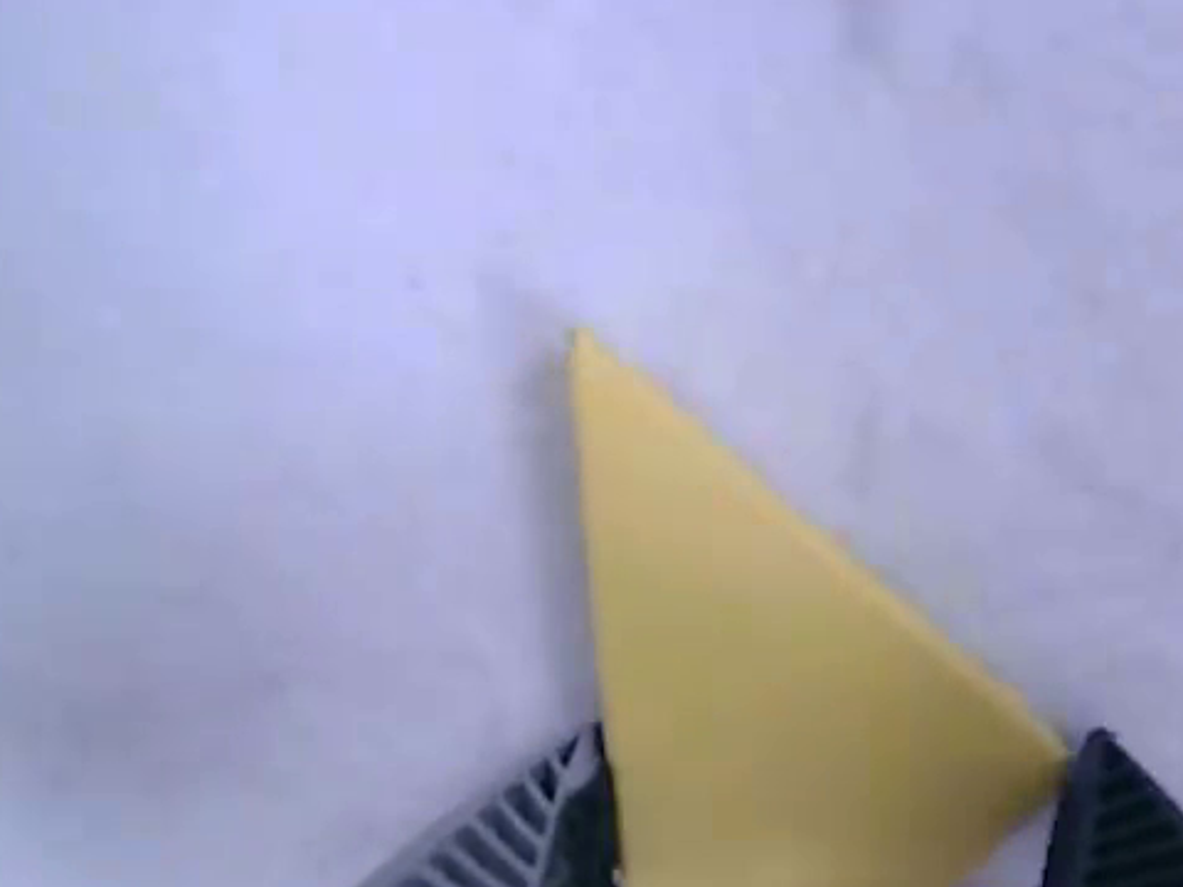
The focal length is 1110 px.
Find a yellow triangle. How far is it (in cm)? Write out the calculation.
Location: (819, 762)
Edge pixels: (610, 740), (1020, 699)
Size in pixels = sqrt((1020 - 610)^2 + (740 - 699)^2) = 412 px
Physical size: about 4.3 cm
Distance = focal length * physical size / size in pixels = 1110 * 4.3 / 412 = 11.6 cm
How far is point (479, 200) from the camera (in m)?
0.10
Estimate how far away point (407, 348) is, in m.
0.11
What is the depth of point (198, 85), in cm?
10.3
